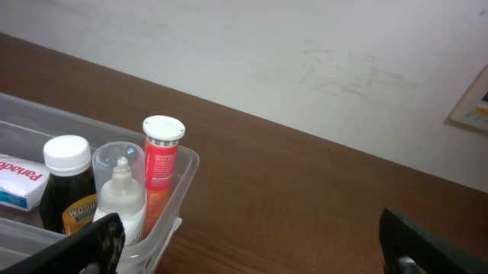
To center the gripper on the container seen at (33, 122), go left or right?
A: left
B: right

A: left

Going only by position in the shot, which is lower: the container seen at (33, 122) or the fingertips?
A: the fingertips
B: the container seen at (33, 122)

A: the fingertips

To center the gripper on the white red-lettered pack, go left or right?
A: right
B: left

B: left

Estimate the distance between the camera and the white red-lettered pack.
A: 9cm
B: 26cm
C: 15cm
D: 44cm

B: 26cm

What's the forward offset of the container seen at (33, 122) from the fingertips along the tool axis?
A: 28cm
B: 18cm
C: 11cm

B: 18cm

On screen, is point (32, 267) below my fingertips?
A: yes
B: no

A: yes

